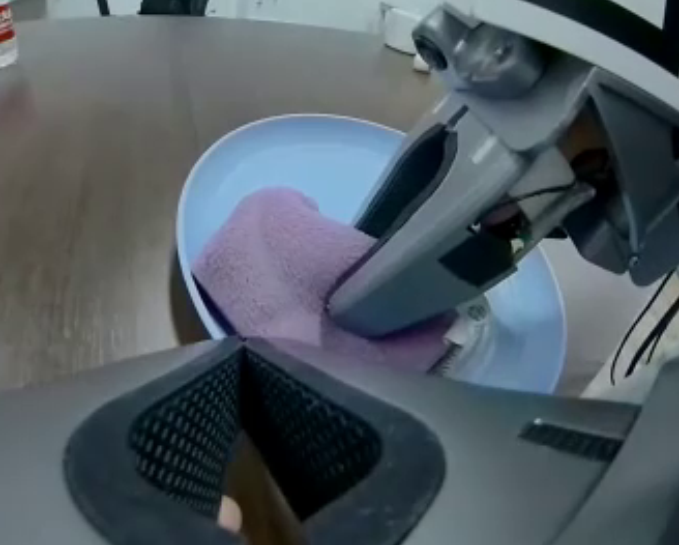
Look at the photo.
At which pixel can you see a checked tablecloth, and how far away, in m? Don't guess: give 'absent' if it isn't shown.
absent

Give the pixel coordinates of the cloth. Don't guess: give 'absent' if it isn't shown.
(268, 257)

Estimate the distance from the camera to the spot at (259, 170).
0.216m

